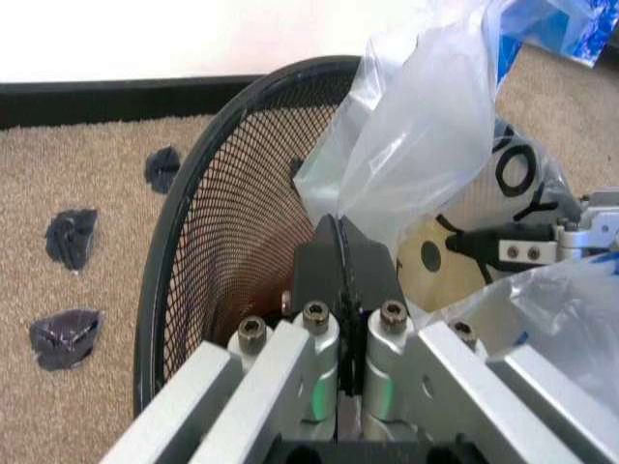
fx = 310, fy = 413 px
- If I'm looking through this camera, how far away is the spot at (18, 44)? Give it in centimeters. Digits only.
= 34.7
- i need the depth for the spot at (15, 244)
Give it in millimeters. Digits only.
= 357
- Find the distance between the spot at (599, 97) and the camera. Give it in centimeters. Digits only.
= 75.4
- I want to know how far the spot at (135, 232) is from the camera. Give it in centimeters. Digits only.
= 39.0
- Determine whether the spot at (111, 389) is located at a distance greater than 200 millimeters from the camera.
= yes
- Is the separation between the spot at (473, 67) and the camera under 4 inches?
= no
